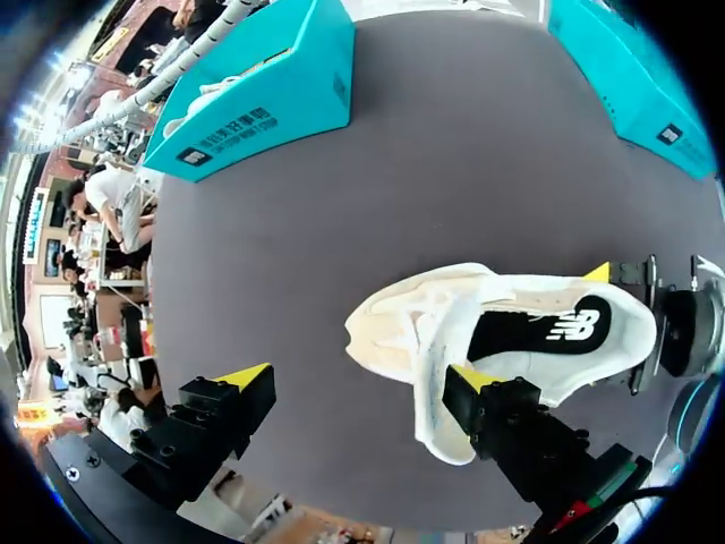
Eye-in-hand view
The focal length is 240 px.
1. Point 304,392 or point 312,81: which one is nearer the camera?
Point 312,81, by the look of it.
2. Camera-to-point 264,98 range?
Depth: 7.8 in.
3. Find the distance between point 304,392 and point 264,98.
That's roughly 14.6 in.
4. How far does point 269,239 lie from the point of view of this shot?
12.2 in or so.
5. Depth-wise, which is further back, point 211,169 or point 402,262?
Point 211,169 is further.
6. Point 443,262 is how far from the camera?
9.3 in from the camera.
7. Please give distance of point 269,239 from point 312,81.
About 8.4 in.
